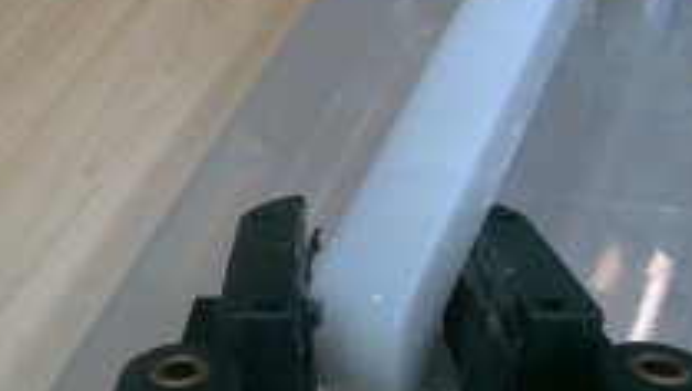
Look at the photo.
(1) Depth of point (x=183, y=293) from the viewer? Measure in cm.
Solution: 34.3 cm
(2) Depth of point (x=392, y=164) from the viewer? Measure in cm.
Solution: 10.5 cm
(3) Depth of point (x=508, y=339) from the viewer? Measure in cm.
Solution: 8.2 cm
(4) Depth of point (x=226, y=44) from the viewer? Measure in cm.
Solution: 41.5 cm
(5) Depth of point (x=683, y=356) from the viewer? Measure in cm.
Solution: 7.7 cm
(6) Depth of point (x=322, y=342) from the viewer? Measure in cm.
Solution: 9.5 cm
